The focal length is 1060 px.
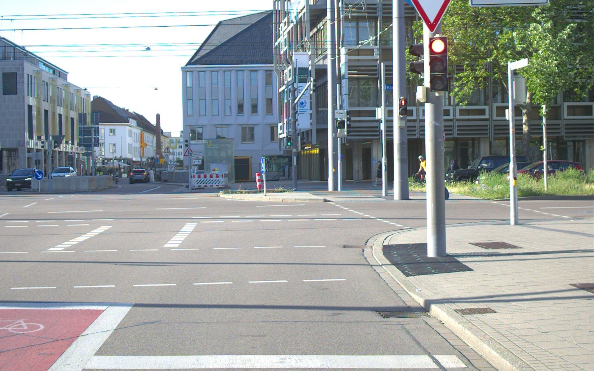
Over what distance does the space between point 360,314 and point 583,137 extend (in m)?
64.2

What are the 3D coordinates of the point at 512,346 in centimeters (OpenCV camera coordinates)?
(167, 126, 816)

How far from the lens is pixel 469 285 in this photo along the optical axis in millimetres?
12435

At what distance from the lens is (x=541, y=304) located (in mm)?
10412

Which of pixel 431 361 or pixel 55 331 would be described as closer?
pixel 431 361

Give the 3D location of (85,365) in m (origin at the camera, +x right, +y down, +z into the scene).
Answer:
(-1.54, 1.34, 7.81)

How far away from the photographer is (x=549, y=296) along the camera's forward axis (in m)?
11.1

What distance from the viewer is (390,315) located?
10.7m

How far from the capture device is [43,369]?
7.52 meters

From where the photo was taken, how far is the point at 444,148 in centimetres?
7502

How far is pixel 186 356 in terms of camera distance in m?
8.17

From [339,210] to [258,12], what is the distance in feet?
38.0

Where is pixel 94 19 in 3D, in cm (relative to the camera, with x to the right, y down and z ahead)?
(-725, -582, 3828)

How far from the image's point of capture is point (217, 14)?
3869cm

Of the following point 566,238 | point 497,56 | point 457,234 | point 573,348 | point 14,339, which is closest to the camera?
point 573,348

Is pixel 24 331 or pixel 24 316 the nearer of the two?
pixel 24 331

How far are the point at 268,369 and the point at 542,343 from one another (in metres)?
2.17

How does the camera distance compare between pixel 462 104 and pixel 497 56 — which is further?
pixel 462 104

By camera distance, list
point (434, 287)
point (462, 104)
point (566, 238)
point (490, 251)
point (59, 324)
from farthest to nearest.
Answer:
point (462, 104) → point (566, 238) → point (490, 251) → point (434, 287) → point (59, 324)

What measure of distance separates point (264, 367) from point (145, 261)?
8115 millimetres

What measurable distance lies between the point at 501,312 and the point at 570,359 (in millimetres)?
2400

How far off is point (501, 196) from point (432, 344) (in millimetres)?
26354

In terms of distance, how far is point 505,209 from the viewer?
30151mm
